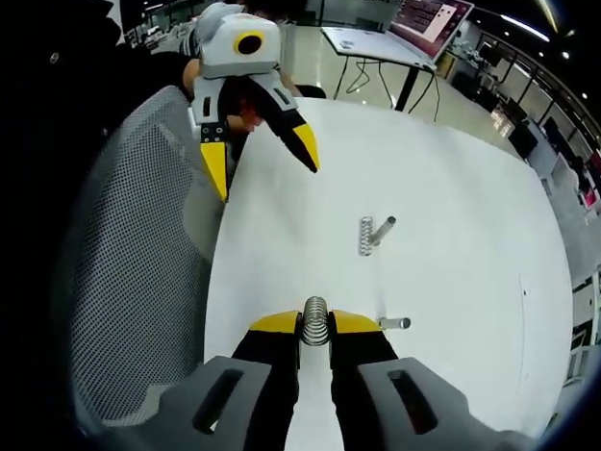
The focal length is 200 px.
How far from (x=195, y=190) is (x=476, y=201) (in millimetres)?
517

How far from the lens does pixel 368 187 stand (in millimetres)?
300

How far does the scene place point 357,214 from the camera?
276 mm

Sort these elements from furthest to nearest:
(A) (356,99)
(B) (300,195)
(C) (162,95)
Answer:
(A) (356,99)
(B) (300,195)
(C) (162,95)

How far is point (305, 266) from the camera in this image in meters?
0.241

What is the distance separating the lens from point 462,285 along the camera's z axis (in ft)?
0.742

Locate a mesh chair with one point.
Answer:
[137, 238]

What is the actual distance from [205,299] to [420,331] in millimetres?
293

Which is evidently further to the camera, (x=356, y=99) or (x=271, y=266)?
(x=356, y=99)

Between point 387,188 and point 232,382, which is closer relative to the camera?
point 232,382

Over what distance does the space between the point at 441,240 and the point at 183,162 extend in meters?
0.393

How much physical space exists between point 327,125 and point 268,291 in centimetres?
32.5

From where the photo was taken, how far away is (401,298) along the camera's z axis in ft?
0.728

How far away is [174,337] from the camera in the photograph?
181 mm

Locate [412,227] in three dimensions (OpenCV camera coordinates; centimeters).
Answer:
(16.5, 0.3, 27.0)

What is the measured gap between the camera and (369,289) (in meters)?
0.228

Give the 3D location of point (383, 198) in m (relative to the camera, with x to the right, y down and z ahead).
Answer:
(0.126, -0.041, 0.291)

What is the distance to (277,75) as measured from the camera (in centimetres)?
17.5
